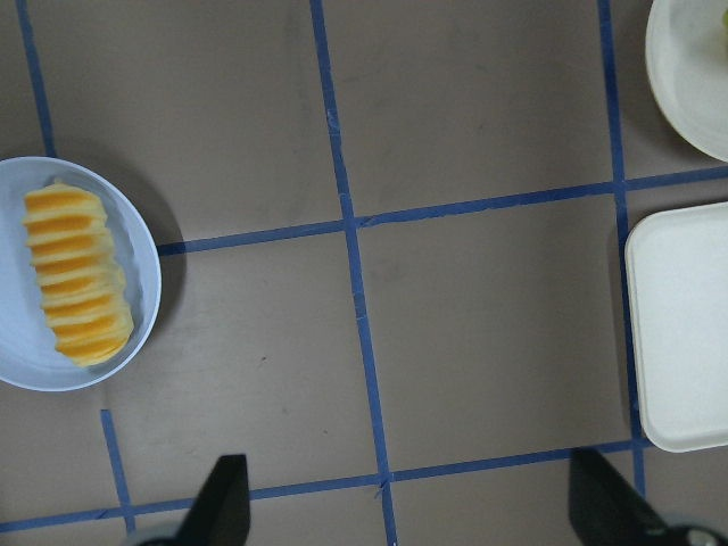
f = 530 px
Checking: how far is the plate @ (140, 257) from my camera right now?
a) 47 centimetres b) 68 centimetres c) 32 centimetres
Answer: a
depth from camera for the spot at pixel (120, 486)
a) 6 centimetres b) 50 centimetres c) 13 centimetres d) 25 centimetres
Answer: b
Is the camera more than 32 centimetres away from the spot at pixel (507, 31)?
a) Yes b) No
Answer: a
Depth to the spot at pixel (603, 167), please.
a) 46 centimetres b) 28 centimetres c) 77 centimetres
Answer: a
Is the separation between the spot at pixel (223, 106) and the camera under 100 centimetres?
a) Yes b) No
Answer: a
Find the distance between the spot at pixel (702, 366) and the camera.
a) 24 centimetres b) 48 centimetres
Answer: b
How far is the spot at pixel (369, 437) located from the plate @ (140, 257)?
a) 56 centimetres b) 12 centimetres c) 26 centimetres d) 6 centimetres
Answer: c
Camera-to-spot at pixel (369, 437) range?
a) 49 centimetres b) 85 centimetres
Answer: a
